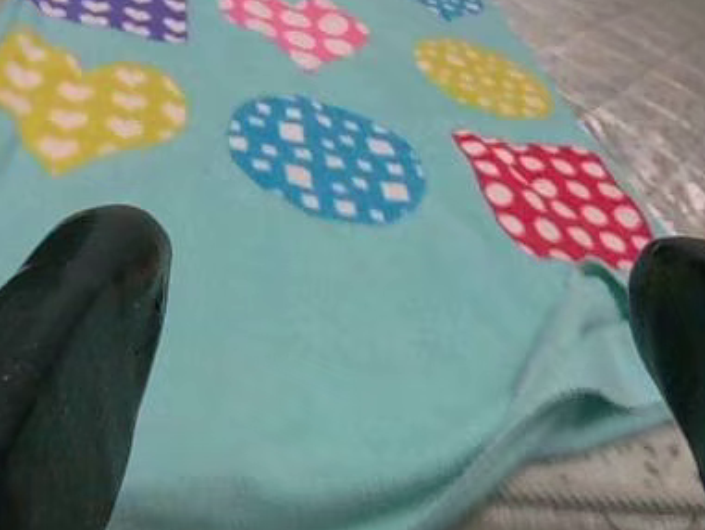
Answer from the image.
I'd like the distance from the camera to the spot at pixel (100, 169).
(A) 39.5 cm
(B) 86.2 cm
(A)
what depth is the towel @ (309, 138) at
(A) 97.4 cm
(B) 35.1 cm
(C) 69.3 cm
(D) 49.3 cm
(D)
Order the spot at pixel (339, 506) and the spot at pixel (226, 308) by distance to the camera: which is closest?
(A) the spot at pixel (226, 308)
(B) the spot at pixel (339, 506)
(B)
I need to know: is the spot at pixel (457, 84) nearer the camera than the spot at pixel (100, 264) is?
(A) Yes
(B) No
(B)
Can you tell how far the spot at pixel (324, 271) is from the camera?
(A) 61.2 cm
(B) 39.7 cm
(B)
